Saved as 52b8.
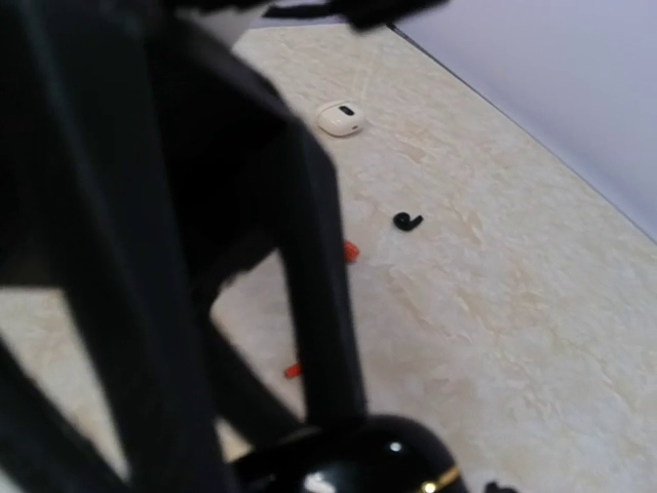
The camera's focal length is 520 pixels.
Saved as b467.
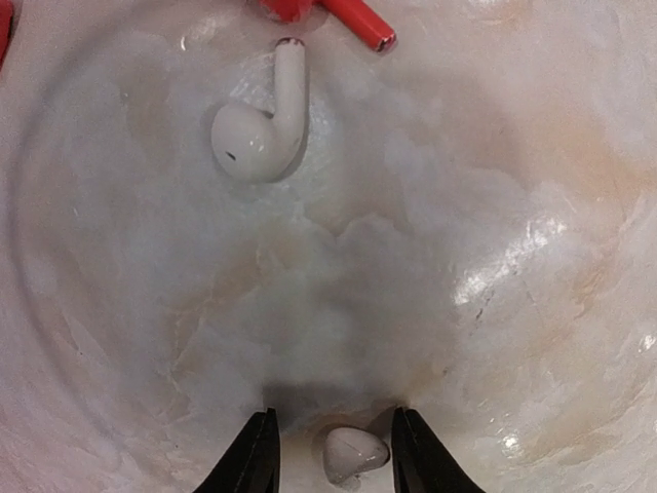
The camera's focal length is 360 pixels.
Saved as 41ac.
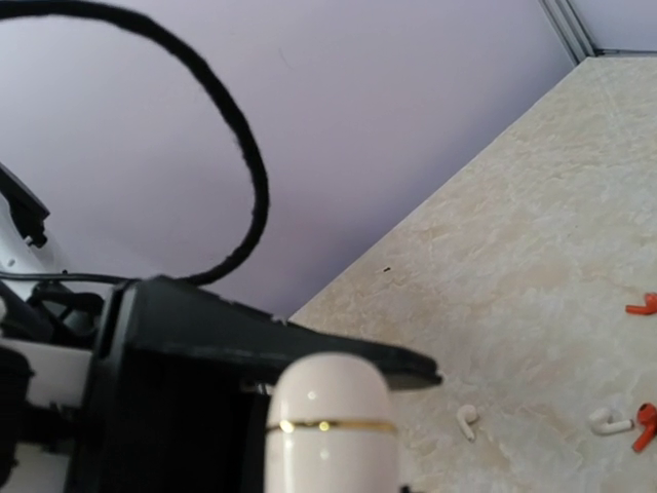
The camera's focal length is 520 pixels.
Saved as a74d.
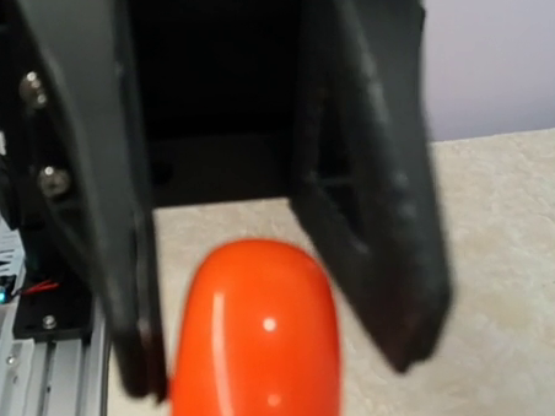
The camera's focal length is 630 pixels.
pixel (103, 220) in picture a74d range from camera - 7.6 centimetres
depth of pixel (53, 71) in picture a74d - 8.7 centimetres
